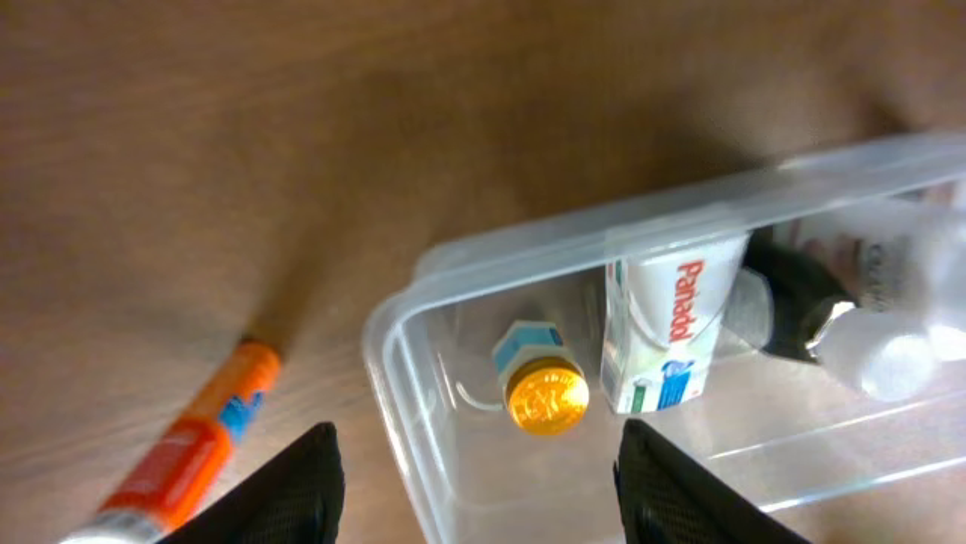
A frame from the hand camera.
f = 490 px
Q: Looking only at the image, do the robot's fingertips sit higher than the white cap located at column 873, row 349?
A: no
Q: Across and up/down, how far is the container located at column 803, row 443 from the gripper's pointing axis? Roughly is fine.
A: 19 centimetres to the right; 14 centimetres down
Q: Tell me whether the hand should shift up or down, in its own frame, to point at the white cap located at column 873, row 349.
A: down
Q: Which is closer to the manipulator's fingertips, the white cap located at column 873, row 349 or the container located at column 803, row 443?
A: the white cap
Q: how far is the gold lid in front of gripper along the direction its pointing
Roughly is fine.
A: 11 centimetres
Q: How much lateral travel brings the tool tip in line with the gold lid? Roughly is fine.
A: 3 centimetres to the right
